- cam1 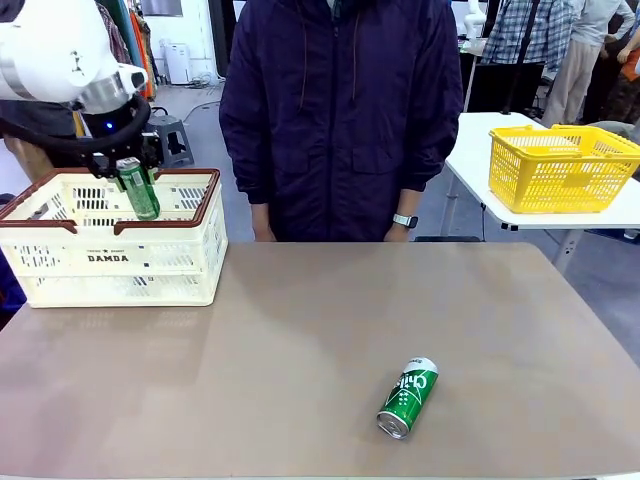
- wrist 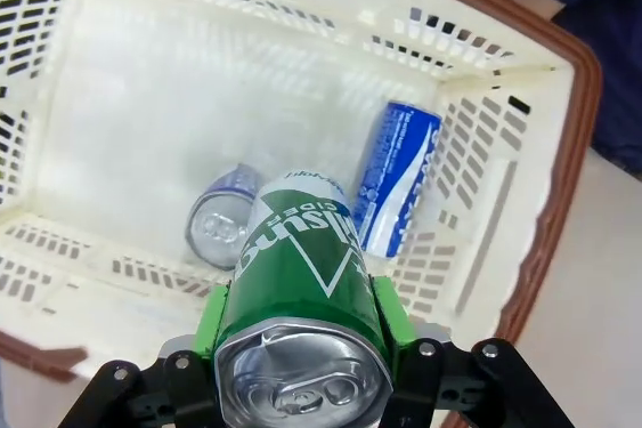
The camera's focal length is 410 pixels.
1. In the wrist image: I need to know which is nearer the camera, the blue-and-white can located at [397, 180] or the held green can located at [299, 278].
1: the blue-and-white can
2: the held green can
2
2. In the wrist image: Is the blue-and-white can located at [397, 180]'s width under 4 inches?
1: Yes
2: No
1
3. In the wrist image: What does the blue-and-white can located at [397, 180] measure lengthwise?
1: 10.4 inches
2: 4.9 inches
2
